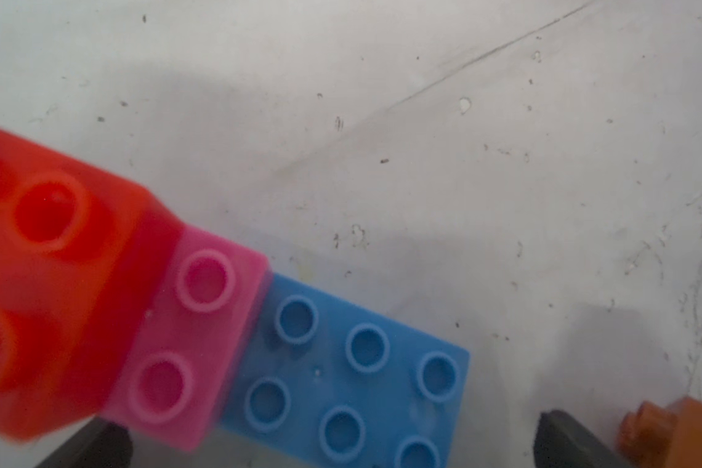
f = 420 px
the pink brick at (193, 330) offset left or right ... Left by 2 cm.
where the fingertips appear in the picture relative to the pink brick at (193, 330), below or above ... Below.
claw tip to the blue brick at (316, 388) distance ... 2 cm.
